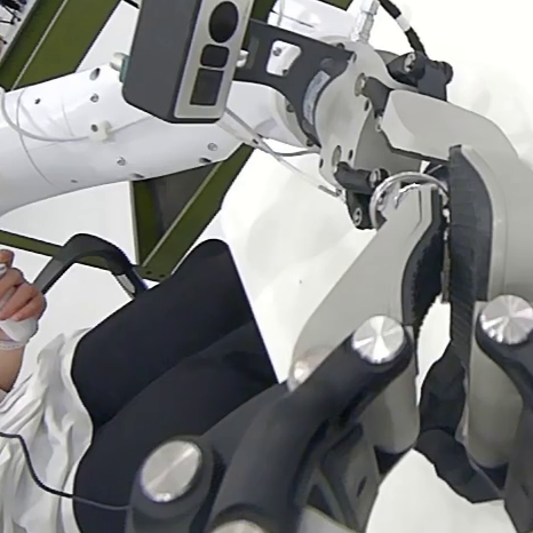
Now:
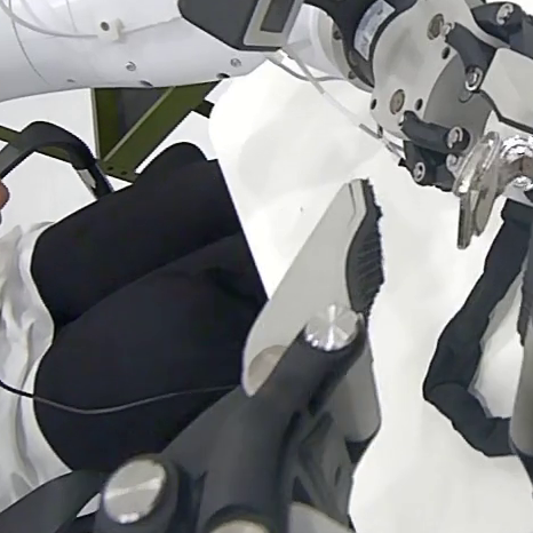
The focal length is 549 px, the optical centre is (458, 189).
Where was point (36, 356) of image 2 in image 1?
[75, 457]
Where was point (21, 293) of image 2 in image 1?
[61, 397]
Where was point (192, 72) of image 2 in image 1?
[175, 160]
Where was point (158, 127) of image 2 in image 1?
[191, 228]
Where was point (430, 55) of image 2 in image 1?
[357, 110]
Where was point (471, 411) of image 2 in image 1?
[455, 458]
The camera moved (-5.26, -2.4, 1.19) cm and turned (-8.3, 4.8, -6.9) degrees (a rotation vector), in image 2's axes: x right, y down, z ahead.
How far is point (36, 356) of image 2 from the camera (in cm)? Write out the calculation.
In image 1: (75, 457)
Lens distortion: too large to triangulate
Estimated depth ~ 63.6 cm
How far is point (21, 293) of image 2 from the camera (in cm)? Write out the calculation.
In image 1: (61, 397)
Lens distortion: too large to triangulate
Estimated depth ~ 67.0 cm
